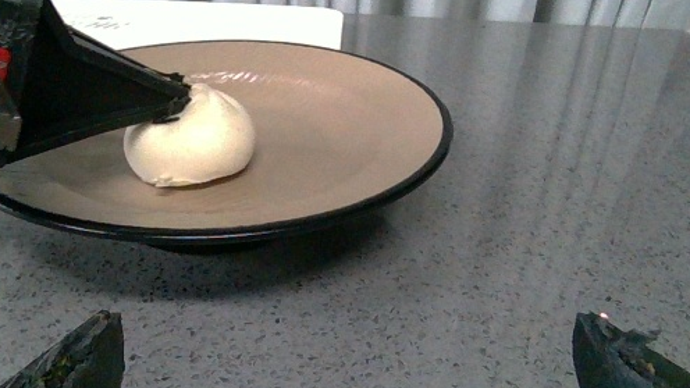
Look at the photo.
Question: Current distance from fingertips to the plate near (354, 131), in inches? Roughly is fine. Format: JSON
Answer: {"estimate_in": 8}

